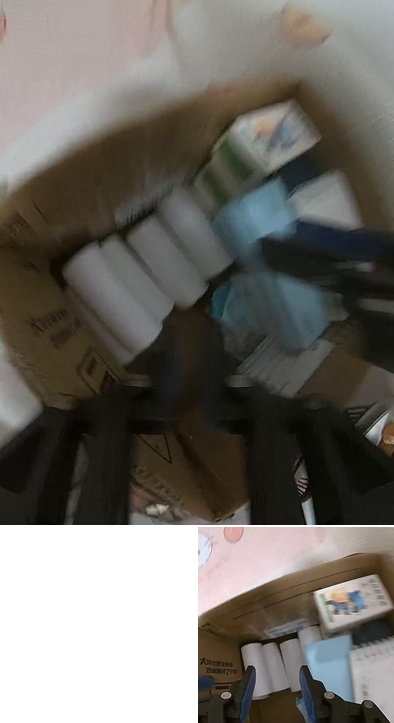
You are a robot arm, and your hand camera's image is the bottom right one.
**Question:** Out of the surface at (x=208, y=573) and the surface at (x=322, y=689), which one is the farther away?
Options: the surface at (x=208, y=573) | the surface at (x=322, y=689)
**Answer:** the surface at (x=208, y=573)

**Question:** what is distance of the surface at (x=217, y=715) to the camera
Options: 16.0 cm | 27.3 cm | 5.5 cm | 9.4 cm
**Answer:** 5.5 cm

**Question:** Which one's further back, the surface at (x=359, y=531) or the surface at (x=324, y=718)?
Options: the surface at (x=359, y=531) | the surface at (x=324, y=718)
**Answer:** the surface at (x=359, y=531)

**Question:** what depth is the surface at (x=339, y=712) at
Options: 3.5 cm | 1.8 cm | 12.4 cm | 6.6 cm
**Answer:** 6.6 cm

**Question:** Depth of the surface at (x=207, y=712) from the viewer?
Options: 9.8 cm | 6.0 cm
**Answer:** 6.0 cm

